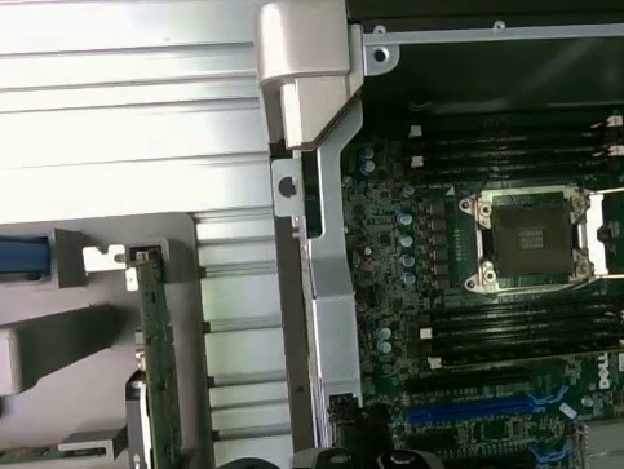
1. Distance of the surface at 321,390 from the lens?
0.203 m.
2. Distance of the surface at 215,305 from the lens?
0.367 m.
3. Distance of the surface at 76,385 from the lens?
0.354 m.
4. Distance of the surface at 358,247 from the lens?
0.355 m.
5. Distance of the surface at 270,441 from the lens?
0.362 m.
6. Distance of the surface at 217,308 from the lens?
0.367 m.
